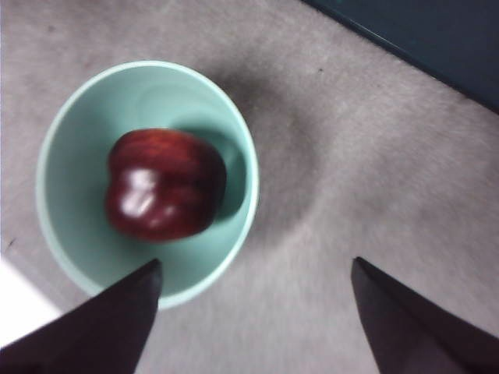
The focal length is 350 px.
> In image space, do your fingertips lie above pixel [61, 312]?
Yes.
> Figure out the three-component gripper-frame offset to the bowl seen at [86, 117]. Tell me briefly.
Looks like 0.094 m to the left, 0.037 m up and 0.093 m forward.
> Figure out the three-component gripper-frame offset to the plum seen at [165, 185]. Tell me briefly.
Looks like 0.045 m to the left, 0.010 m up and 0.057 m forward.
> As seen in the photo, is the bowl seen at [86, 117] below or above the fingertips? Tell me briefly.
In the photo, the bowl seen at [86, 117] is above the fingertips.
